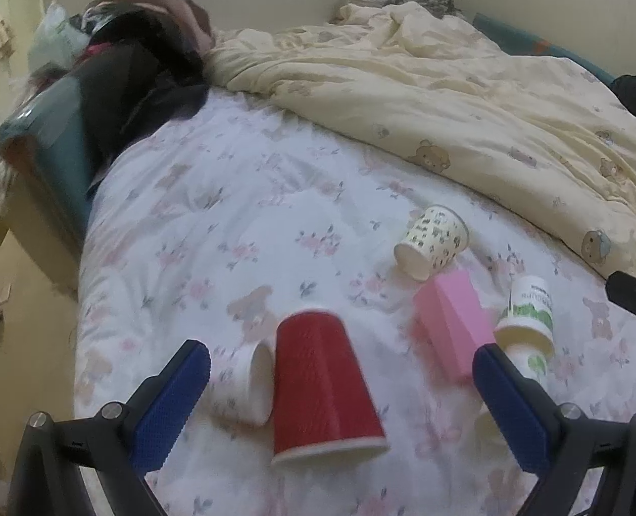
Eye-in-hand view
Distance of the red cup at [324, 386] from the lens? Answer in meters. approx. 0.198 m
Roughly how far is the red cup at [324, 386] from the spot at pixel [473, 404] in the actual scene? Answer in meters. approx. 0.158 m
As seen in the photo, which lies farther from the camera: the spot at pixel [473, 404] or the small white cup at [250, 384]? the spot at pixel [473, 404]
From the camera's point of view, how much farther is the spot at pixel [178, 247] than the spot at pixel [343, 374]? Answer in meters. approx. 0.154 m
